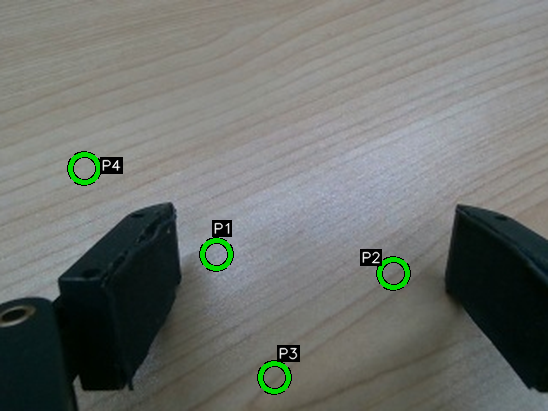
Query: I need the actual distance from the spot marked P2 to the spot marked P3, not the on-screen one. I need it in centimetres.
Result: 4.3 centimeters
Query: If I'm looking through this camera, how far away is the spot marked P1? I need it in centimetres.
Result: 10.9 centimeters
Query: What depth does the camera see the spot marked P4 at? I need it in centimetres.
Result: 12.4 centimeters
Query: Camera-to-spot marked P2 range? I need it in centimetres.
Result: 10.6 centimeters
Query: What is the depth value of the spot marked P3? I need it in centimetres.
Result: 9.3 centimeters
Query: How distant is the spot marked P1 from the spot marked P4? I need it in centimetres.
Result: 5.5 centimeters
